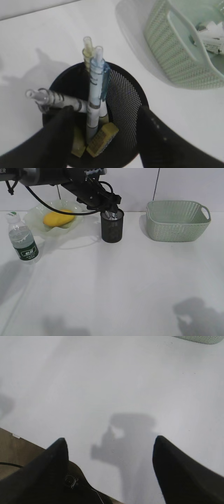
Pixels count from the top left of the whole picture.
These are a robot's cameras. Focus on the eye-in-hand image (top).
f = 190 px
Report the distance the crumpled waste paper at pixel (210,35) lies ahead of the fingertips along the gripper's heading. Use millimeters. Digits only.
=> 207
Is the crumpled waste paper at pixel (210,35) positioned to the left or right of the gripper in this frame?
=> right
